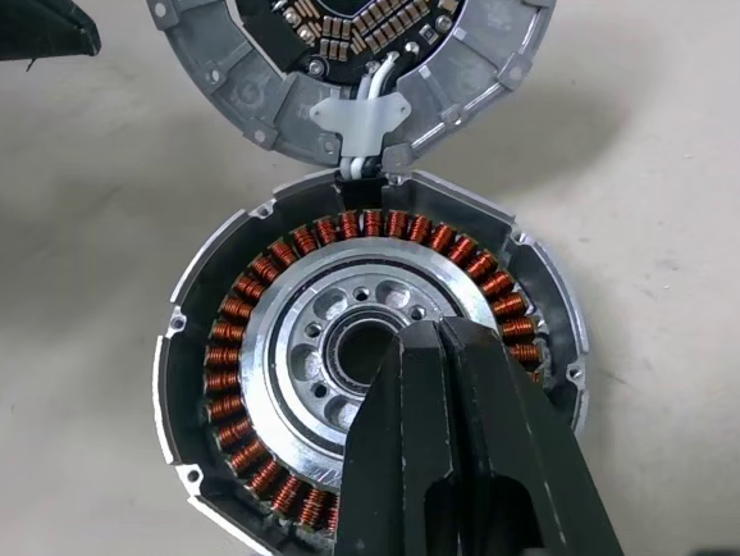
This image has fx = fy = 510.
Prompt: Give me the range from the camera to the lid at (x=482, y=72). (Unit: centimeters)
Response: 12.7

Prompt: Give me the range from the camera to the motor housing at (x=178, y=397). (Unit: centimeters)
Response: 12.2

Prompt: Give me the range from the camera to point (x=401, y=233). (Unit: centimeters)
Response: 13.8

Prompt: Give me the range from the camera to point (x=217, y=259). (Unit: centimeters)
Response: 13.3

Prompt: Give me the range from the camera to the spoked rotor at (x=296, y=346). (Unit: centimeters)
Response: 12.2

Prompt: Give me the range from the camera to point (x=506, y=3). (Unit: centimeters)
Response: 12.1

